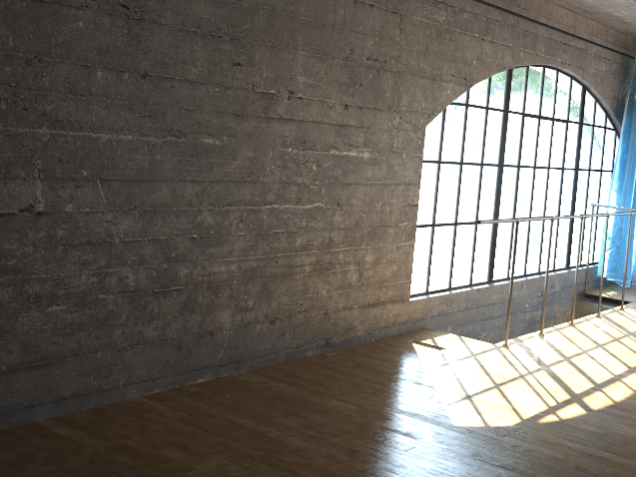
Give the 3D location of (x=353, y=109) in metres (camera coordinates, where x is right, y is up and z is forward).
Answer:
(0.21, 0.76, 5.15)

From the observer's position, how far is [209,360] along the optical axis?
14.9ft

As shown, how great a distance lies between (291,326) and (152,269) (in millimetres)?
1108

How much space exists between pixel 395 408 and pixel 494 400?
0.59m

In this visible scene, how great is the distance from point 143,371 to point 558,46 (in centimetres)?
472

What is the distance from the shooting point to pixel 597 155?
2978cm

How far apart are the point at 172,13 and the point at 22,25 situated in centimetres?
76

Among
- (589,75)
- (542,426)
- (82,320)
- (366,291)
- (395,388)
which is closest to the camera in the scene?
(82,320)

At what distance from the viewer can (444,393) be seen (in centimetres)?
465

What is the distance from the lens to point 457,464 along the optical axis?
3681 millimetres

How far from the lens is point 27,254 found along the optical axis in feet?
11.9

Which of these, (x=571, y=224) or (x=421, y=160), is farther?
(x=571, y=224)

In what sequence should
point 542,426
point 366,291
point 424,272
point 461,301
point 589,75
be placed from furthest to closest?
point 424,272 → point 589,75 → point 461,301 → point 366,291 → point 542,426

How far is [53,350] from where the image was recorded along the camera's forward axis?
3803mm

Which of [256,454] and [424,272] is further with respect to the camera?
[424,272]

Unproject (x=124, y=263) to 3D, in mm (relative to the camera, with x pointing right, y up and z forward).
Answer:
(-857, -107, 4013)

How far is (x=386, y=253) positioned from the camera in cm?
565

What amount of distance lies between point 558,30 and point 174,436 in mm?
4705

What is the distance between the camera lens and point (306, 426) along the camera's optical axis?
399cm

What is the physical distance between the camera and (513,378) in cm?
504

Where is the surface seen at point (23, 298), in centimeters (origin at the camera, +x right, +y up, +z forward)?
(-117, -23, 365)

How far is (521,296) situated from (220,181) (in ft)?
12.2

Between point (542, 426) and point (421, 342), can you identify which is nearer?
point (542, 426)
